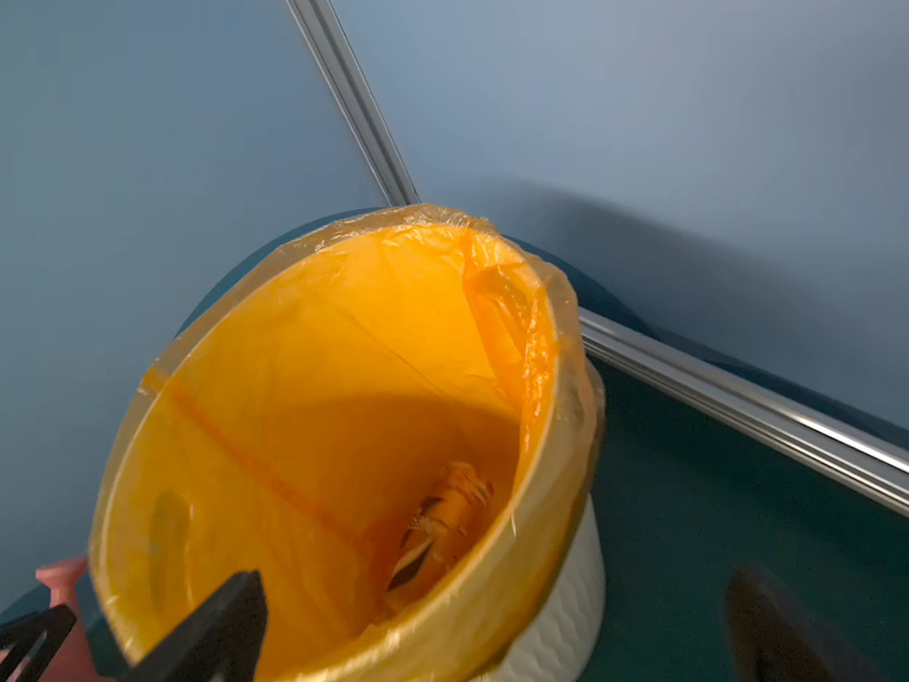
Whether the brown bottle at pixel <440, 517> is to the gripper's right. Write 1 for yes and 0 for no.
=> 0
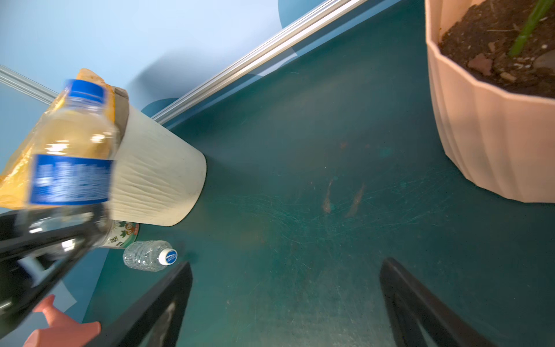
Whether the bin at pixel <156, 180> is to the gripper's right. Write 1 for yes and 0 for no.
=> 0
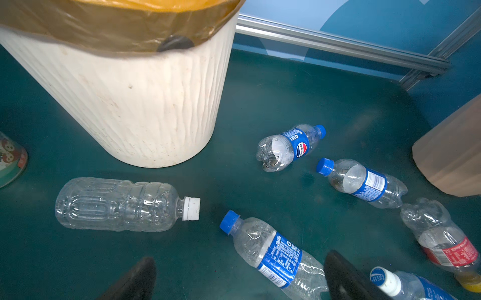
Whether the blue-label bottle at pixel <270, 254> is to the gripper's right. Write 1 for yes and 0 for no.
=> 1
